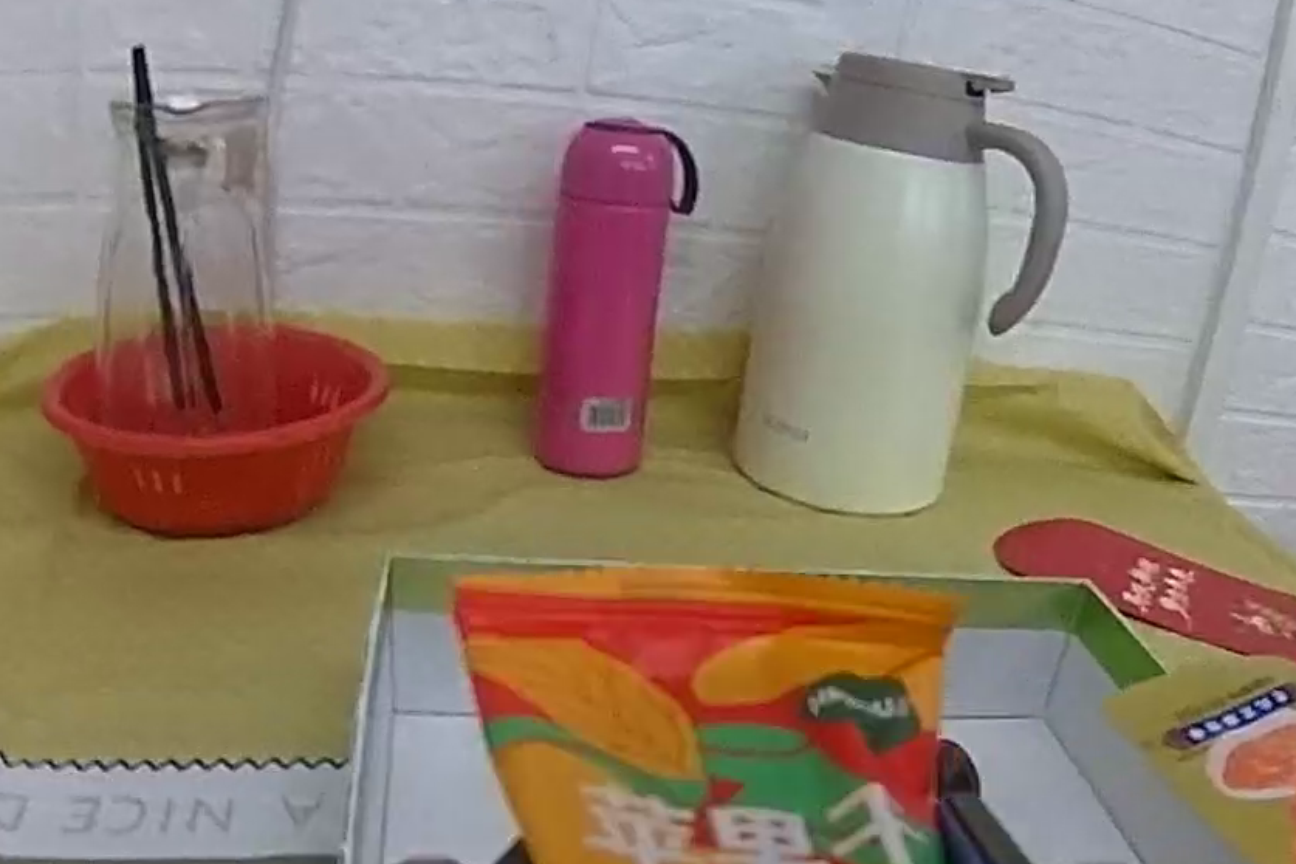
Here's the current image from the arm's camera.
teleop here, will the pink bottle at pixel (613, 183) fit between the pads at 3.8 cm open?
No.
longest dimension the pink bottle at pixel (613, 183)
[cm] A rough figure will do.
The longest visible dimension of the pink bottle at pixel (613, 183) is 20 cm.
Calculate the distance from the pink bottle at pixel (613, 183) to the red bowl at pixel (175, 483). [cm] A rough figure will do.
The red bowl at pixel (175, 483) lies at a distance from the pink bottle at pixel (613, 183) of about 27 cm.
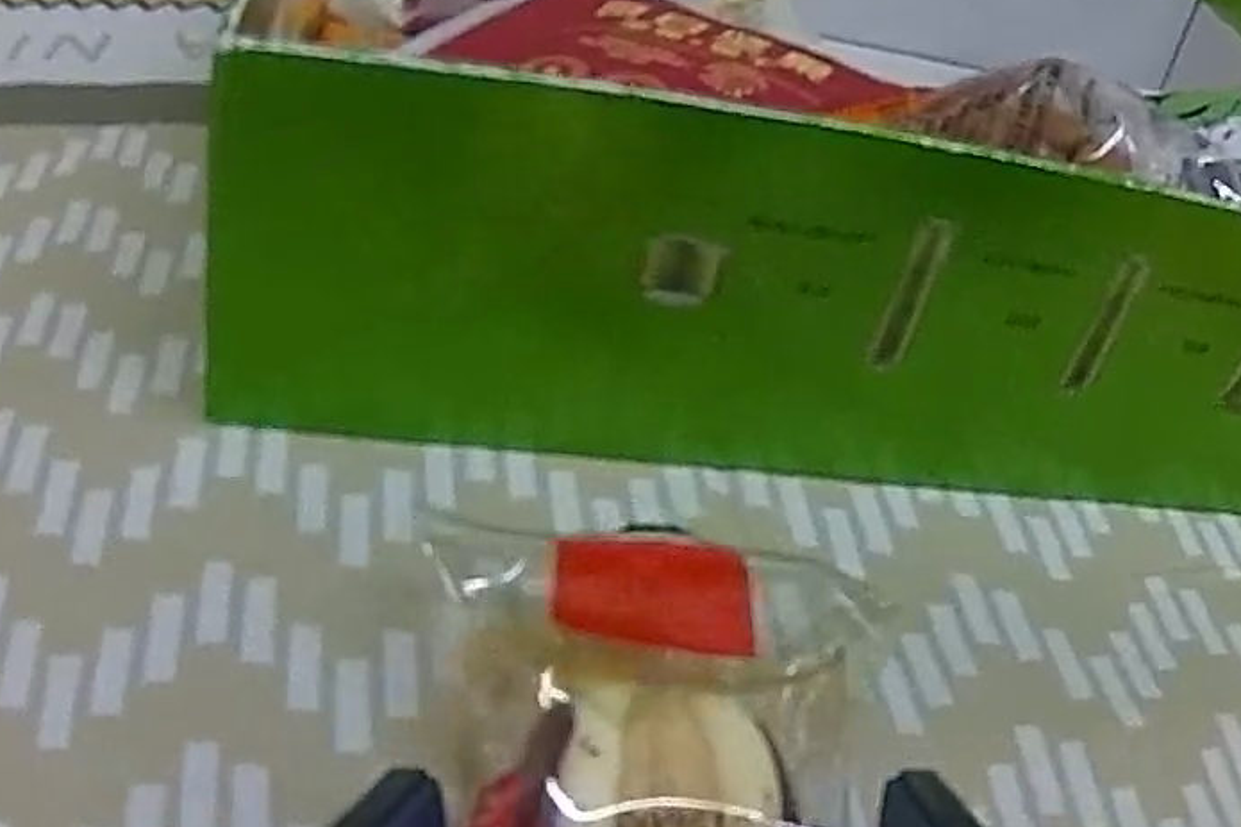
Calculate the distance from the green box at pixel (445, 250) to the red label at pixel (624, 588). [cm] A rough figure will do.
The red label at pixel (624, 588) lies at a distance from the green box at pixel (445, 250) of about 6 cm.
